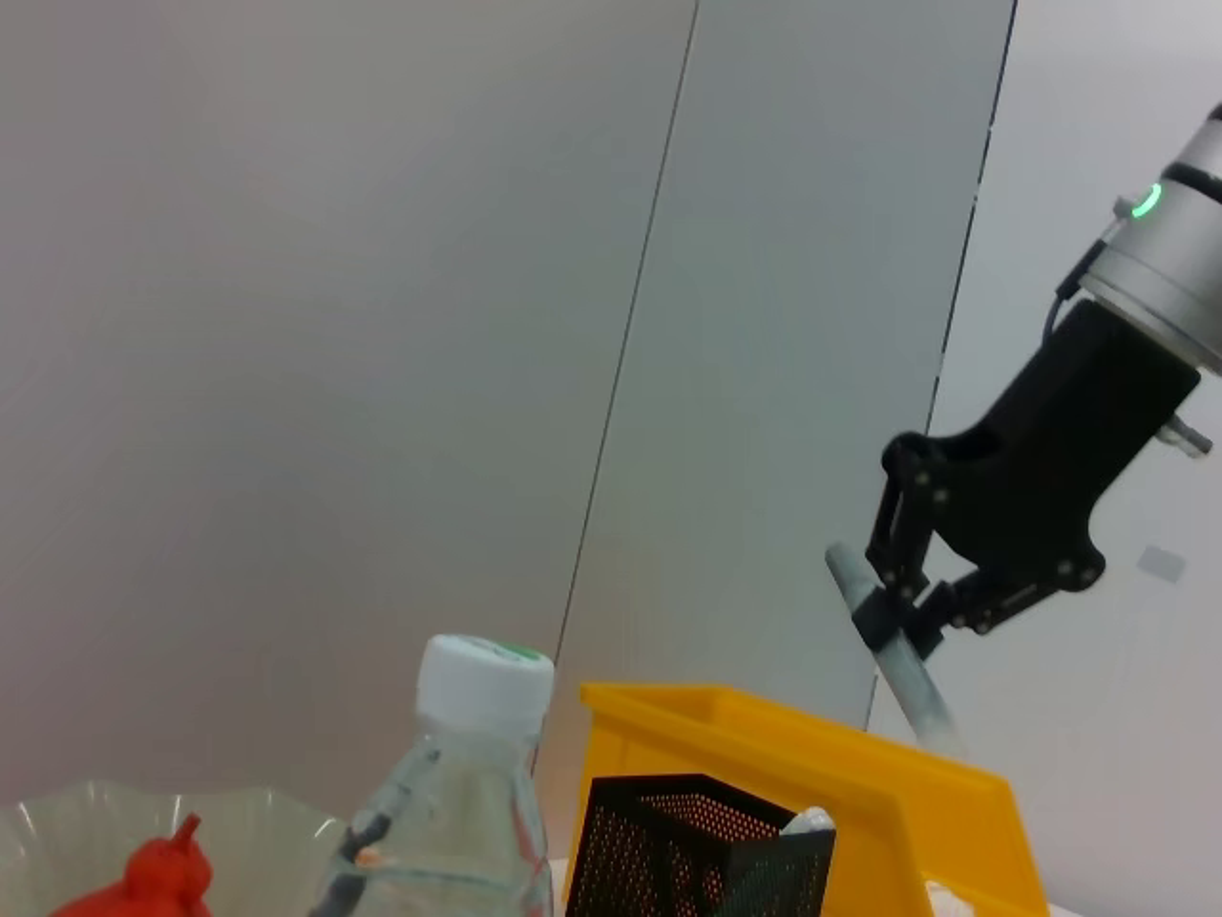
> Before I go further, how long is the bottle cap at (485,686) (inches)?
approximately 1.2 in
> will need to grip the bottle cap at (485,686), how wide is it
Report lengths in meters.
approximately 0.021 m
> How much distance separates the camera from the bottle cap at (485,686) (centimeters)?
approximately 26.3 cm
